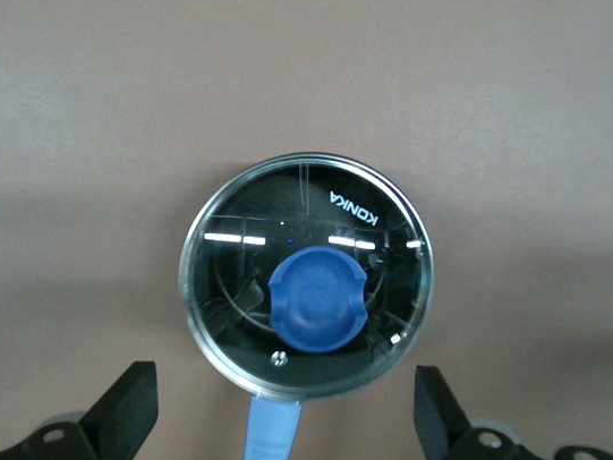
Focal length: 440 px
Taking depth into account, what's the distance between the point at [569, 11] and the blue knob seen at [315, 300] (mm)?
approx 348 millimetres
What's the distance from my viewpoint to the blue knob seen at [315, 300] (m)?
It's roughly 0.254 metres from the lens.
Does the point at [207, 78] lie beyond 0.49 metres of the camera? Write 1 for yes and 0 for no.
0
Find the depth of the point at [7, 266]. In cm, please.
The camera is 36.4 centimetres from the point at [7, 266].
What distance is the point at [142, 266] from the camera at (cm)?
Maybe 37.4 centimetres.
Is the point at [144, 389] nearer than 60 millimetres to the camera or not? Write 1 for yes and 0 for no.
0
